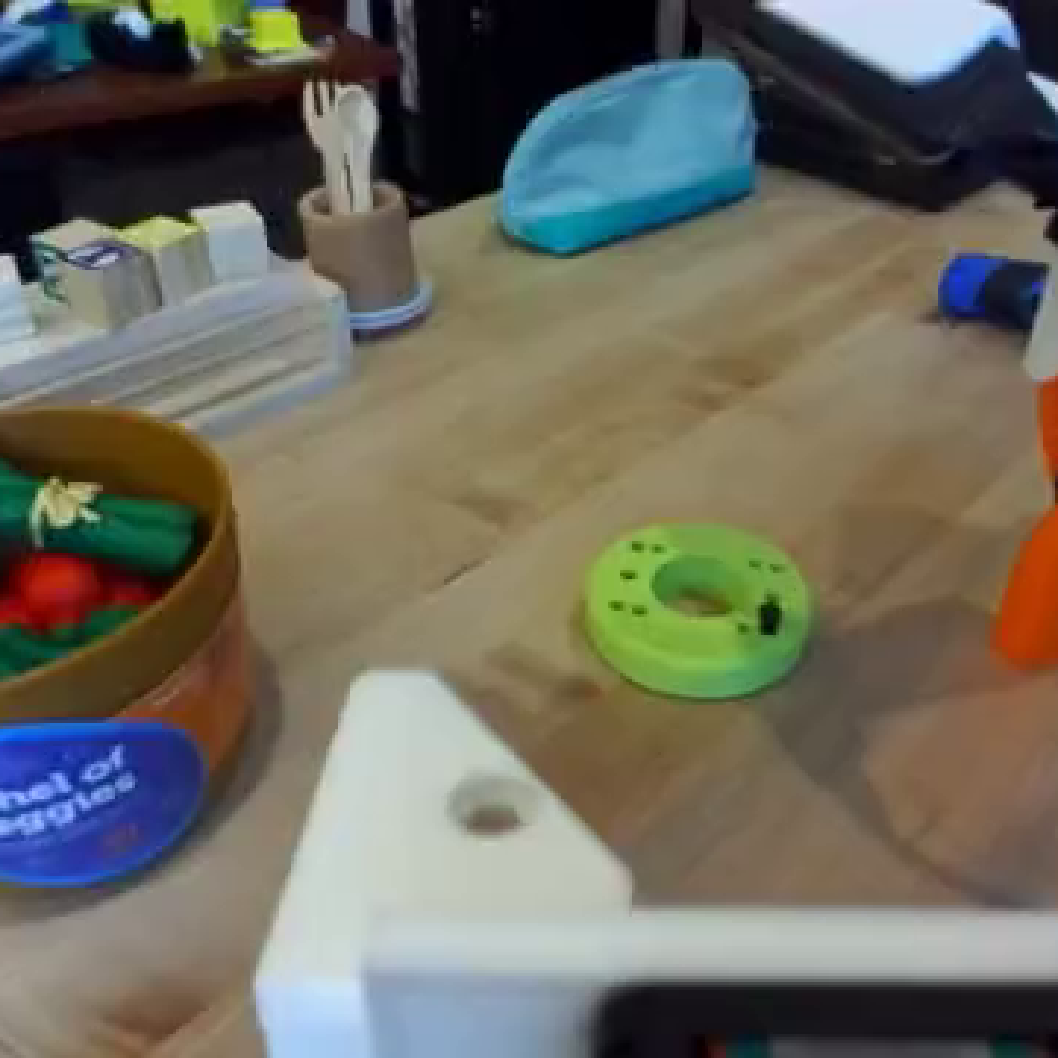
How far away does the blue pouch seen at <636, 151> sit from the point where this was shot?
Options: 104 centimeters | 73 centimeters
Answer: 73 centimeters
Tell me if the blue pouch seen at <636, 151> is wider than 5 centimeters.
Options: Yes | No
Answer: Yes
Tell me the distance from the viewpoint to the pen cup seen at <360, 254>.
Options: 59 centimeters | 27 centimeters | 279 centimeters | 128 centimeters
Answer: 59 centimeters
